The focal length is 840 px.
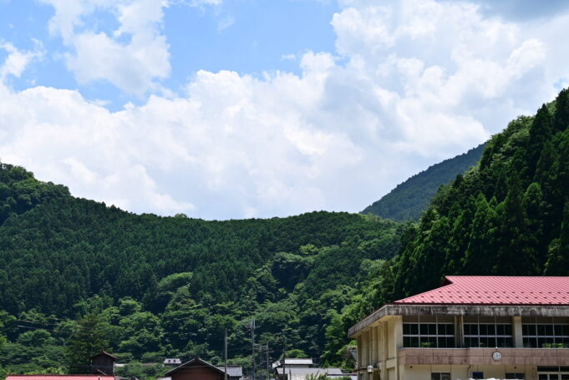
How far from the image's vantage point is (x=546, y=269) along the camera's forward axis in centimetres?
7360

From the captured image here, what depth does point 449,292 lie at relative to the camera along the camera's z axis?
51.6 m

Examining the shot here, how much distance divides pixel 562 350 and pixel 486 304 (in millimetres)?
5341

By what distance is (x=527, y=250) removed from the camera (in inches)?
2917

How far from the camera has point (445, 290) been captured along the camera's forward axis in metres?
52.3

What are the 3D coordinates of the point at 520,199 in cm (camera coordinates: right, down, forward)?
(2159, 88, 7691)

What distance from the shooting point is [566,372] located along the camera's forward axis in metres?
50.5

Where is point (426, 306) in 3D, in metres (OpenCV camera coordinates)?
(8.26, 6.82, 48.50)

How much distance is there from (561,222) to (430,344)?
3116cm

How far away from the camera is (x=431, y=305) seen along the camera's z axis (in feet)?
160

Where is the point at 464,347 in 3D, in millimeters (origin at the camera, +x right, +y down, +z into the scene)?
(10842, 9493, 50229)

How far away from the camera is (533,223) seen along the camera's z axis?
3059 inches

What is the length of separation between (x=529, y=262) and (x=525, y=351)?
2577cm

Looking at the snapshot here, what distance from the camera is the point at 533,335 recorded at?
51.5 m

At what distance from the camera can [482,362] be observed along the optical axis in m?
49.1
